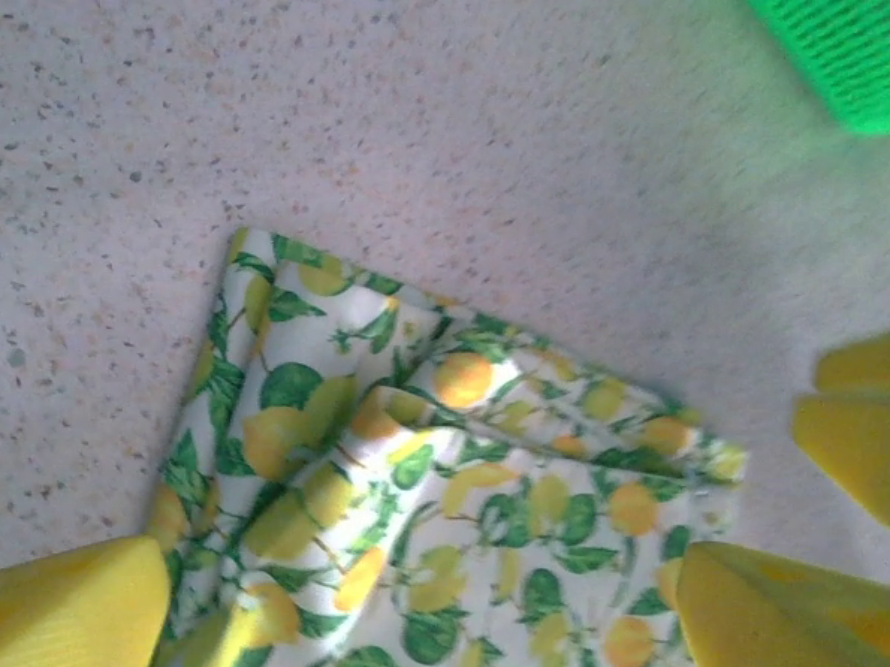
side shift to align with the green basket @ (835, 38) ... 19.8 centimetres to the right.
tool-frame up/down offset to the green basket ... 8.4 centimetres up.
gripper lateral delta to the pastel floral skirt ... 0.1 centimetres to the right.
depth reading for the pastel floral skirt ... 19.8 centimetres.
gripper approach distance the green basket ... 25.3 centimetres.
